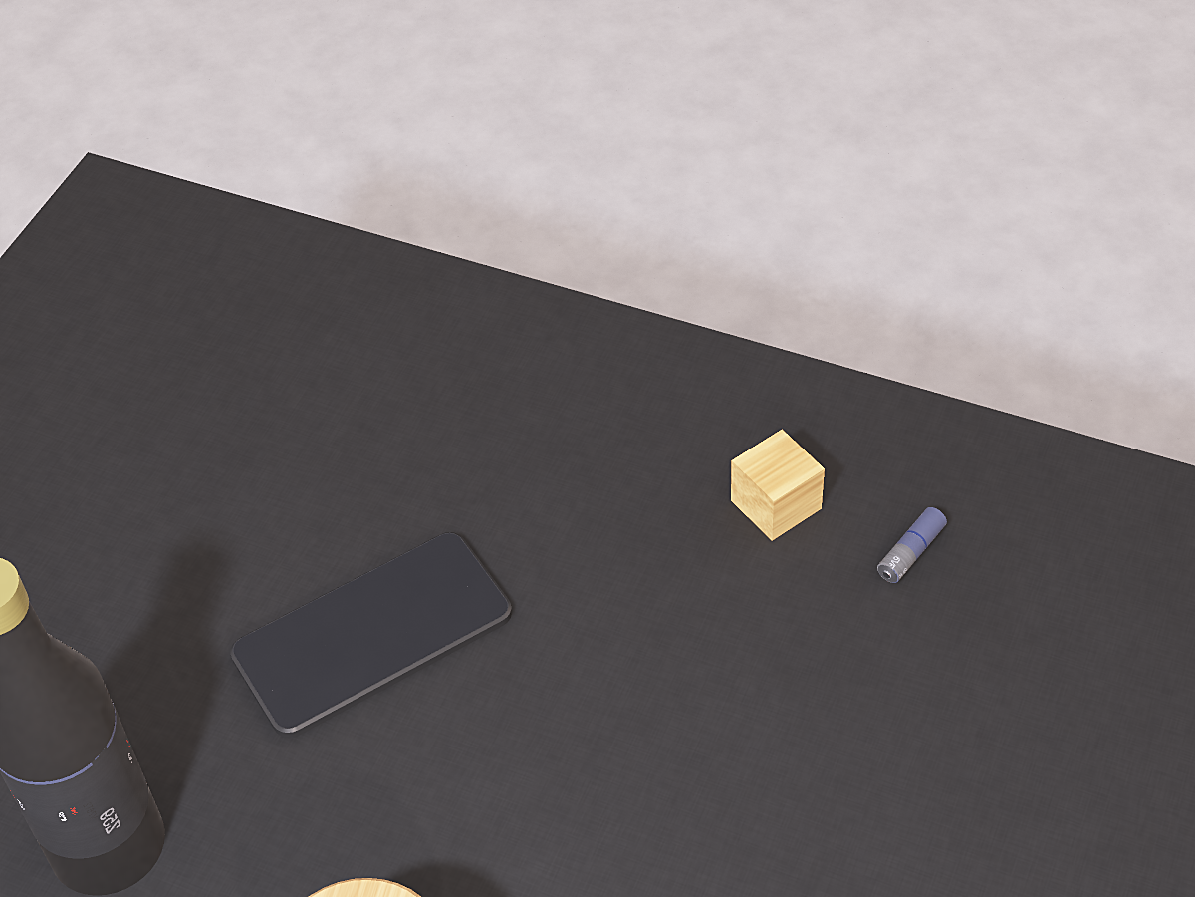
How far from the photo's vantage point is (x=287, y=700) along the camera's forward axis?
3.539ft

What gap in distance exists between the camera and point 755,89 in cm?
277.5

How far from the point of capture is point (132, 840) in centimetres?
99.9

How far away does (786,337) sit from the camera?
248.3cm

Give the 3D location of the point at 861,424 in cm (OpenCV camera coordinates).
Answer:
(15.8, -1.5, 119.4)

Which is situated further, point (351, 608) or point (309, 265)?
point (309, 265)

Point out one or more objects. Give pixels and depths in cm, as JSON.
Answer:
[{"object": "battery", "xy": [911, 544], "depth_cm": 112.0}]

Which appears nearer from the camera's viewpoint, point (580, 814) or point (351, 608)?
point (580, 814)

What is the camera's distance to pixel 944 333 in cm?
247.7

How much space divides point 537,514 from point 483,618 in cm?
8.2

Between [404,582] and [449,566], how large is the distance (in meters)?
0.03

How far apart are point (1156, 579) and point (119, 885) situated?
58.2 centimetres

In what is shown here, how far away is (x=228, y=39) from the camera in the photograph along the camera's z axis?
288.7 cm

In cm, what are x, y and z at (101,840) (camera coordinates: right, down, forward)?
(-24.3, 19.2, 98.0)

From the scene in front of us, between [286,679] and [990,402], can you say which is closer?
[286,679]

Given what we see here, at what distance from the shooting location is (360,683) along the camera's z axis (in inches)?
42.66

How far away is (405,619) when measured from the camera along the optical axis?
3.638 ft

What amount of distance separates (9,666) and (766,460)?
1.453 ft
